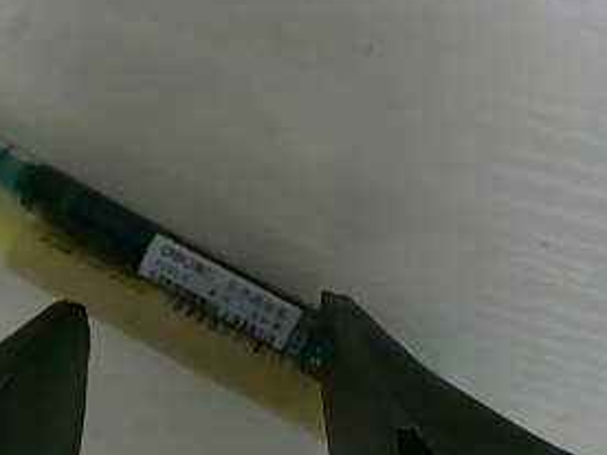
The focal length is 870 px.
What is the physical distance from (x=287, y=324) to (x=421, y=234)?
0.030 m

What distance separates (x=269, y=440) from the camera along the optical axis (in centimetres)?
17.7

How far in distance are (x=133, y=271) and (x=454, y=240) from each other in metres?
0.060

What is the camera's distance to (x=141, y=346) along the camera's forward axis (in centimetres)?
17.4

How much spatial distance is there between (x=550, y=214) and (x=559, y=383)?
0.032 m

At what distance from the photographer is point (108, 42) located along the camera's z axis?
0.536ft

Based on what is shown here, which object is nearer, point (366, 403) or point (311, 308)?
point (366, 403)

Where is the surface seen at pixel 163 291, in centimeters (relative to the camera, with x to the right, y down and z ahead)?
(-2.7, 1.2, 16.5)

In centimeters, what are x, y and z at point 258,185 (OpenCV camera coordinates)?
(-0.9, -0.8, 16.5)

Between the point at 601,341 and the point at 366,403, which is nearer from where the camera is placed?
the point at 366,403

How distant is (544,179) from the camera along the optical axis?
0.157 metres

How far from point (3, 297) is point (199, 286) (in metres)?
0.047

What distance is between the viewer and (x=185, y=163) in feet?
0.546

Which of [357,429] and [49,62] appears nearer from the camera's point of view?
[357,429]

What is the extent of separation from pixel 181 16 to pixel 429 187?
56 mm

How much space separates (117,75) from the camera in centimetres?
16.5

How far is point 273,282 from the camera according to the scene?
16.9 cm

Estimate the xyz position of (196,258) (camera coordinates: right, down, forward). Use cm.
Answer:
(-2.0, 0.6, 16.3)

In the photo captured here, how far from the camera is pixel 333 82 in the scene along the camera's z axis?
15.8 cm

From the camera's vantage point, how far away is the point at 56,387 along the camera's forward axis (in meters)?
0.121

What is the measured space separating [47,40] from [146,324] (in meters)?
0.058
